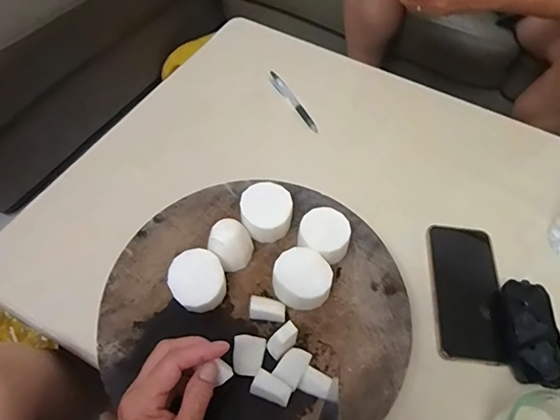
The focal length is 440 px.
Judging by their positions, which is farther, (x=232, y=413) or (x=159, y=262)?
(x=159, y=262)

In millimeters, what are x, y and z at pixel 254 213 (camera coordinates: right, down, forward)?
(-27, 4, 470)

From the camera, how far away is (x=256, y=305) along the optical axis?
43.0 cm

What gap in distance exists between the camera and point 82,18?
0.958 metres

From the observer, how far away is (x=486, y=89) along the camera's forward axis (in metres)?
1.062

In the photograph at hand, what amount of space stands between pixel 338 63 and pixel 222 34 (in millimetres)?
210

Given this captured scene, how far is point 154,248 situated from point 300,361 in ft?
0.641

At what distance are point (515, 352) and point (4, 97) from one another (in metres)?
1.007

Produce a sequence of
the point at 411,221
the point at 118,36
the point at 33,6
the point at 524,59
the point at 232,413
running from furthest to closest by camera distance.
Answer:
the point at 118,36, the point at 524,59, the point at 33,6, the point at 411,221, the point at 232,413

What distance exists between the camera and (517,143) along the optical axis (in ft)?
2.207

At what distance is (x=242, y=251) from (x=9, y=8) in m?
0.777

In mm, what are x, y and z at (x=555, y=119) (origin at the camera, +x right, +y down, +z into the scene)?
(518, -170, 814)

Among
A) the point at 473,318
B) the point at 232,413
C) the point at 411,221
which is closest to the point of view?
the point at 232,413

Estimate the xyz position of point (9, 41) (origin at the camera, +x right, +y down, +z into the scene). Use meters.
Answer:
(-0.516, -0.321, 0.841)

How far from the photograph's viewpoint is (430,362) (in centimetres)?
46.2

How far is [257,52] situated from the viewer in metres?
0.700

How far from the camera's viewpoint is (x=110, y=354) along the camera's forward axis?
1.349 ft

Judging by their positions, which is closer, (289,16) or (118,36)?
(118,36)

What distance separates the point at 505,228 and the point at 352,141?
28.3cm

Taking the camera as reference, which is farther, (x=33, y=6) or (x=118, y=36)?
(x=118, y=36)

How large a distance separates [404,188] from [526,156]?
0.631 feet

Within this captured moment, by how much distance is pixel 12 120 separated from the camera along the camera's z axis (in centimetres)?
96.4

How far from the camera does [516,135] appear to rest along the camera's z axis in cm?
67.2
